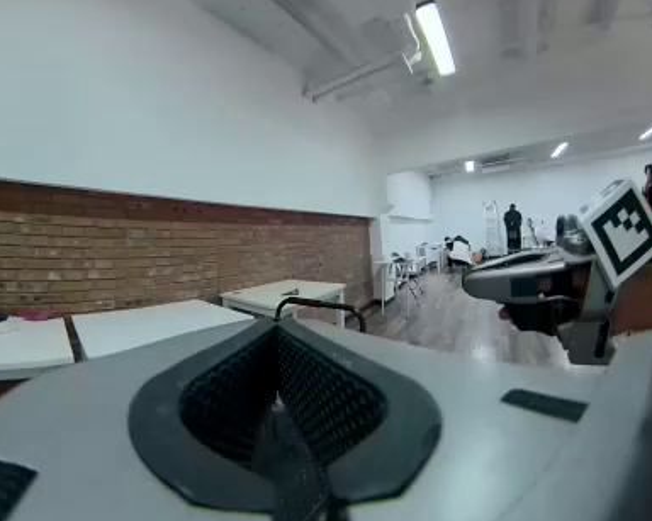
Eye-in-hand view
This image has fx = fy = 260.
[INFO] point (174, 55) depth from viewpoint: 44 inches
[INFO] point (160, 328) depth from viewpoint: 40 inches
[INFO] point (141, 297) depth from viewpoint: 50 inches
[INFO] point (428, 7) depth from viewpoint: 52 inches
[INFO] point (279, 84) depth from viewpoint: 81 inches
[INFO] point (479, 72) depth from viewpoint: 109 inches
